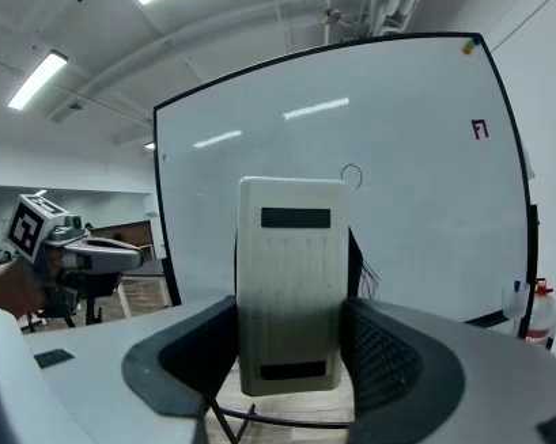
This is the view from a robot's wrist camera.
Need depth of pixel column 231, row 133 from the camera.
1) 609 mm 2) 1321 mm
Answer: 1
Tell me the distance between the camera and pixel column 310, row 277.
1) 98 mm 2) 194 mm
Answer: 1
Work out whether pixel column 326, row 250 or pixel column 278, row 167 is the more distant one.
1) pixel column 278, row 167 2) pixel column 326, row 250
Answer: 1
Can you tell if pixel column 318, row 76 is more than 1200 mm away from the camera?
1) No 2) Yes
Answer: 1
From the camera, how far is pixel column 423, row 283?
1) 784 mm 2) 504 mm
Answer: 2
